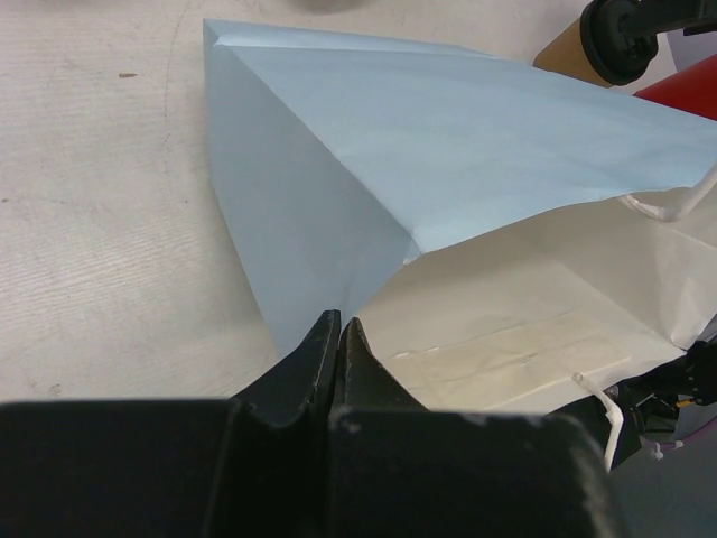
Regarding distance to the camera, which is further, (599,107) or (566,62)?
(566,62)

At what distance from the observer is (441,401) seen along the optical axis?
21.6cm

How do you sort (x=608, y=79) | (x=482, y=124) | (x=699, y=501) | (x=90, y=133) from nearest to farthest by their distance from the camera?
(x=482, y=124) → (x=90, y=133) → (x=608, y=79) → (x=699, y=501)

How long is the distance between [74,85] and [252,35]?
0.518 ft

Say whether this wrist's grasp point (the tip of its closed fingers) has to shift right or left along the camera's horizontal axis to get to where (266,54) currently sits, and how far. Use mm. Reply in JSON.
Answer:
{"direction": "left", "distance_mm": 41}

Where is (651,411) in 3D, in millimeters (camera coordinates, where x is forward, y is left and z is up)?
(519, -352, -164)

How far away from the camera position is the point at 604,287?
27.8 centimetres

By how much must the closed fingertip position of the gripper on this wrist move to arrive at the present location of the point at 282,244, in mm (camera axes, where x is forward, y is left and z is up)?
(44, 27, 30)

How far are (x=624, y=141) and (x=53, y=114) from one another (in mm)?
351

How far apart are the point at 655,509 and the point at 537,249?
1.397 feet

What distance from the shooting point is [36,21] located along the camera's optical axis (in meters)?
0.306

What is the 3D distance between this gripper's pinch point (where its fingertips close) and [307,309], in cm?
2.7

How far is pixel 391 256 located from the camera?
0.114 m

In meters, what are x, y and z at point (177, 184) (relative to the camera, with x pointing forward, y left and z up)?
(0.335, 0.137, 0.069)

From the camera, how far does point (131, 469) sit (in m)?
0.030

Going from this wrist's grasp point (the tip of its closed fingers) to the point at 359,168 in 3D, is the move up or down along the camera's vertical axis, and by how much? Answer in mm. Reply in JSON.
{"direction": "up", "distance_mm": 49}

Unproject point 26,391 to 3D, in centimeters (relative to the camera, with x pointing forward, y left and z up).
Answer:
(28.4, 21.6, -7.7)

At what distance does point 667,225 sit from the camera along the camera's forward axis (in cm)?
24.3

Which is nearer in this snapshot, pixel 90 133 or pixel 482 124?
pixel 482 124

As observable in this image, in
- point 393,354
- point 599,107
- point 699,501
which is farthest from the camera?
point 699,501

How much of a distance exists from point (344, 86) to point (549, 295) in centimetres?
18.5

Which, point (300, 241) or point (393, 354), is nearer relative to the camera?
point (300, 241)

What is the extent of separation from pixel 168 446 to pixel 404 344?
9.11 inches

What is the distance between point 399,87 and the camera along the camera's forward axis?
0.199 metres

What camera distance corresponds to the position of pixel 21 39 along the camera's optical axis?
0.302 m

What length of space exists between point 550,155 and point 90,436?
159mm

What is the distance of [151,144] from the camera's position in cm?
33.0
